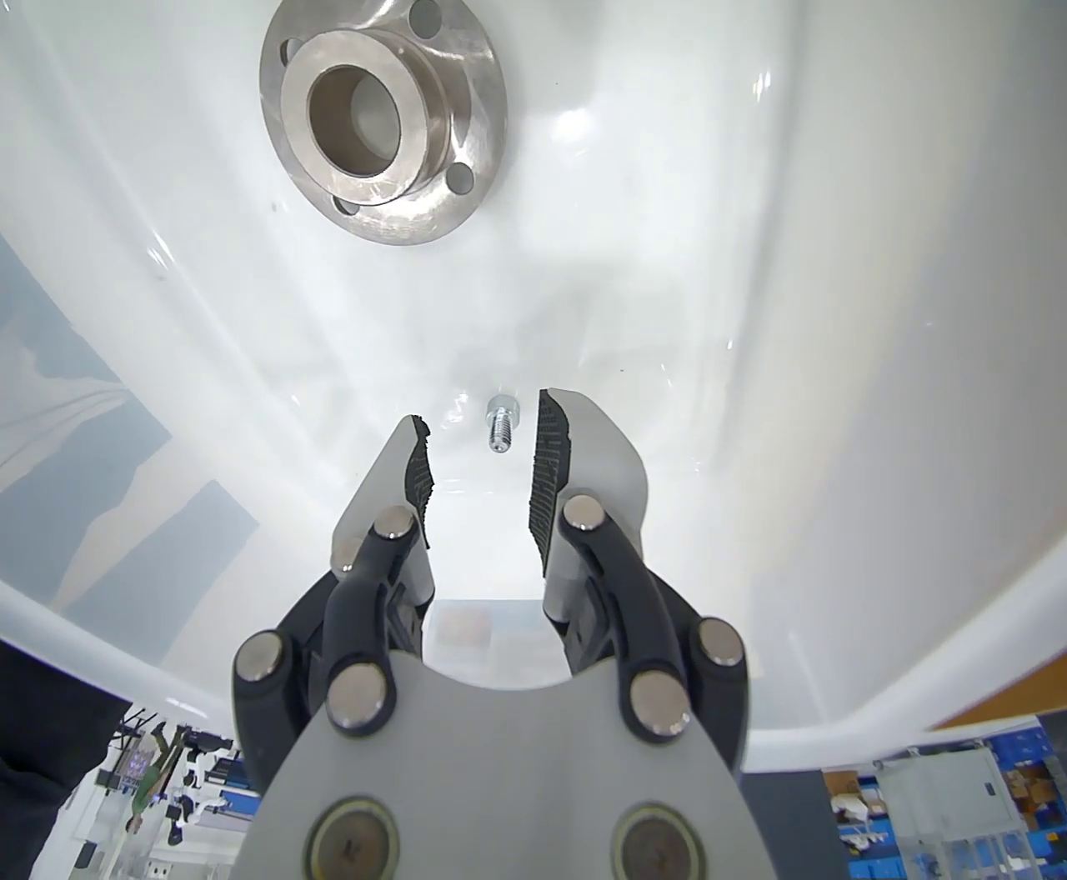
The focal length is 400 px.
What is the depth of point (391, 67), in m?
0.07
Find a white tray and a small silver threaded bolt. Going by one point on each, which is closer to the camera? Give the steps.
White tray: at (833, 332), depth ≈ 12.2 cm
Small silver threaded bolt: at (499, 425), depth ≈ 15.0 cm
Compare the depths: 12.2 < 15.0
Closer to the camera: white tray
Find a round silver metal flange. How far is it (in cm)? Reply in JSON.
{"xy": [383, 117], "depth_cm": 8.7}
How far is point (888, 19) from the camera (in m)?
0.07
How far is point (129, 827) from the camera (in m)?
2.99
